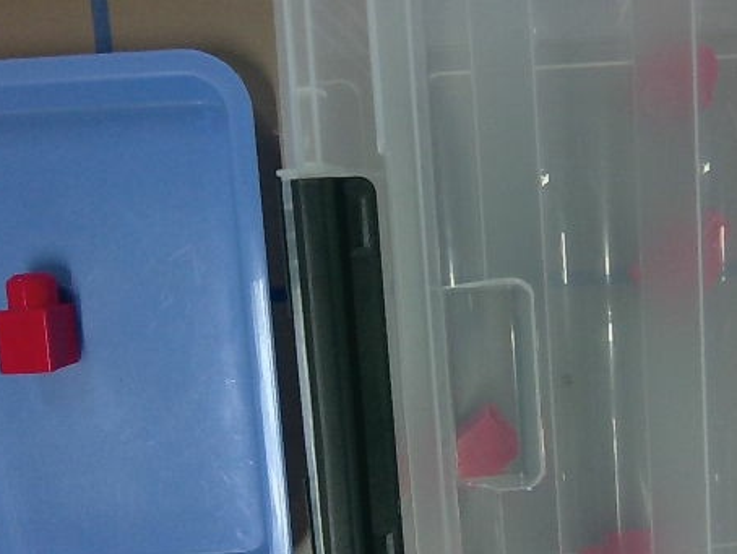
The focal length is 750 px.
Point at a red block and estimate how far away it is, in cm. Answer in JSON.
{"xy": [36, 332], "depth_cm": 43.2}
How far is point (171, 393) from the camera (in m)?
0.466
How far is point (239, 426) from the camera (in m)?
0.469
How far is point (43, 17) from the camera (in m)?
0.438
